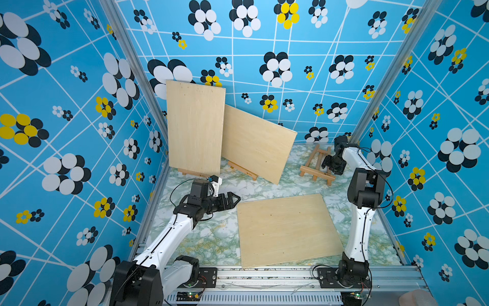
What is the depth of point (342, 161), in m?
0.894
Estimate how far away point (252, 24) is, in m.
0.771
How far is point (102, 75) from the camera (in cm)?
69.6
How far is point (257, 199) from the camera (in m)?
0.980
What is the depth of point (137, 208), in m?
0.909
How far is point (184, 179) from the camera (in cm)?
105.8
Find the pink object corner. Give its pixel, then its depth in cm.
(413, 297), 64.7 cm
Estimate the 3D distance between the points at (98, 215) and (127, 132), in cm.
38.2
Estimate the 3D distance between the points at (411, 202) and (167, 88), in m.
1.206
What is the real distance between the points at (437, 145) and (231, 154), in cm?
86.8
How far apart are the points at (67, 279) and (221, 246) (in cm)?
50.8
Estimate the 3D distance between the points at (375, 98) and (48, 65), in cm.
130.2
